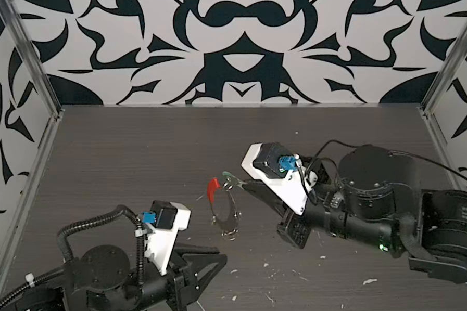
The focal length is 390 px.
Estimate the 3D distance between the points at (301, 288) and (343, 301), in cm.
9.3
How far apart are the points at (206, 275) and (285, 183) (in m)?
0.235
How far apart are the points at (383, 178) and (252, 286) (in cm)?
59.5
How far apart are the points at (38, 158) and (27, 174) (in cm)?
6.2
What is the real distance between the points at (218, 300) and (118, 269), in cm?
46.7
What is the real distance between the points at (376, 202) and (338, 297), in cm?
57.4
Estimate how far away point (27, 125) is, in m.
1.123
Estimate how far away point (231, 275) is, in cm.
89.5
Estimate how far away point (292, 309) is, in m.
0.853
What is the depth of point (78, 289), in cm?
42.2
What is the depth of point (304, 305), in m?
0.851
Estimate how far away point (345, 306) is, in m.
0.846
